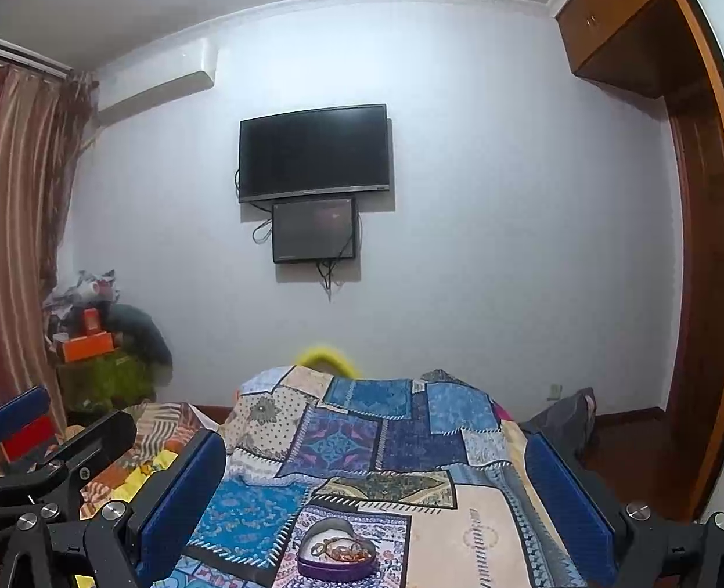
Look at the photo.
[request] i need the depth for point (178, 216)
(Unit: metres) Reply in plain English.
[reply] Point (178, 216) appears at a camera distance of 1.759 m.
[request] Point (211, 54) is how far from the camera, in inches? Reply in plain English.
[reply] Point (211, 54) appears at a camera distance of 62.5 in.
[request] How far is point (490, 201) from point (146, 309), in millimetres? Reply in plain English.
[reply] Taking depth into account, point (490, 201) and point (146, 309) are 1951 mm apart.
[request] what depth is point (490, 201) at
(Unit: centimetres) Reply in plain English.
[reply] In this image, the depth of point (490, 201) is roughly 161.8 cm.
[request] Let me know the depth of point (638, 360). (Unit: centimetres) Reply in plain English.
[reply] Point (638, 360) lies at roughly 161.5 cm from the camera.
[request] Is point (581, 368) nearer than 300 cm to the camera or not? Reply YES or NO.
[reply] YES
